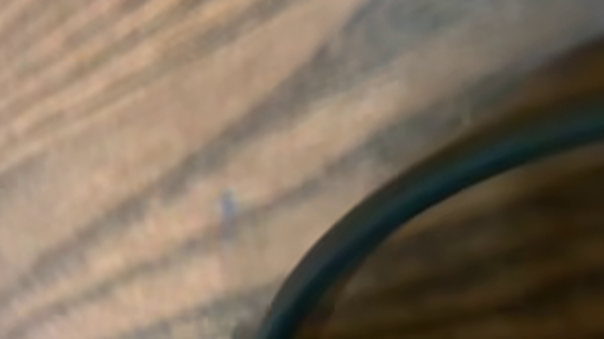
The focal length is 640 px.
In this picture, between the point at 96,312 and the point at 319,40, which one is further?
the point at 96,312

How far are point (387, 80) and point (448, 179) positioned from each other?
0.042ft

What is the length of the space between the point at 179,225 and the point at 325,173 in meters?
0.031

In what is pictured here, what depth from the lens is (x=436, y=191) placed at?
7.2 centimetres

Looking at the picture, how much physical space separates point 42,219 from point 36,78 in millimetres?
30

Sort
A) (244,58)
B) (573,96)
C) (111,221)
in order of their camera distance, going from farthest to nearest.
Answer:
(111,221)
(244,58)
(573,96)

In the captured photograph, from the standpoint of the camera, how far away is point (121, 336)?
4.83 inches

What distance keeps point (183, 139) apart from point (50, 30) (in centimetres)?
3.2

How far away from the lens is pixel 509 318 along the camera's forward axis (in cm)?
7.3

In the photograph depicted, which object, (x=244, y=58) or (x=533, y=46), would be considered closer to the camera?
(x=533, y=46)

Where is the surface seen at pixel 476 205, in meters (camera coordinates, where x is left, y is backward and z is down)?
(-0.019, -0.070, 0.004)

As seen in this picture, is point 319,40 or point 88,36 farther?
point 88,36

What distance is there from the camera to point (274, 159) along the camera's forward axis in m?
0.086

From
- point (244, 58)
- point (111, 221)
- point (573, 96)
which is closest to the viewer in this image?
point (573, 96)

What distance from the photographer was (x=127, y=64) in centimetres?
9.6

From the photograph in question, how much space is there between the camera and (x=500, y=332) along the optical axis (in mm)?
74

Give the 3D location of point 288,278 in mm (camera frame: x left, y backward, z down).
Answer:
(2, -92, 15)

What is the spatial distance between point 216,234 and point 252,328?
0.016 meters

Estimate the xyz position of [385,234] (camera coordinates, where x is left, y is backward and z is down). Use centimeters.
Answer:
(-1.0, -7.8, 0.8)

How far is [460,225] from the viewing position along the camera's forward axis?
7.2 cm

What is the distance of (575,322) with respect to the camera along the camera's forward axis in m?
0.069

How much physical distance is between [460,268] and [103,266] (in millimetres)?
71

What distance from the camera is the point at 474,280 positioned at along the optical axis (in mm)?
74
